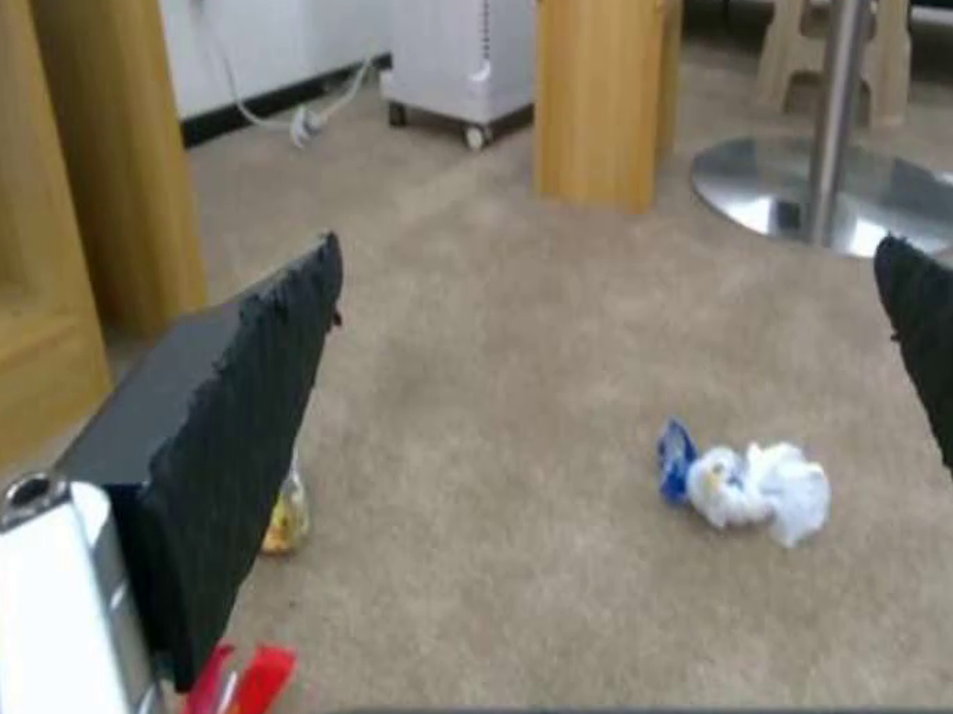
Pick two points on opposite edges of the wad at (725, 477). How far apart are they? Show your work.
Physical span ~ 17.7 cm
Edge pixels: (661, 460), (830, 507)
Span in the image = sqrt((830 - 661)**2 + (507 - 460)**2) = 175 px
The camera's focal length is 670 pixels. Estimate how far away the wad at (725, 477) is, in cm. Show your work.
Depth = focal length * physical span / span in the image = 670 * 17.7 / 175 = 67.8 cm
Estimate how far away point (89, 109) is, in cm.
84.4
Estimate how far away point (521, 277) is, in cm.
113.1
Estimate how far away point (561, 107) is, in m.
1.34
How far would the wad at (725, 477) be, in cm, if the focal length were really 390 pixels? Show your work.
Depth = focal length * physical span / span in the image = 390 * 17.7 / 175 = 39.4 cm
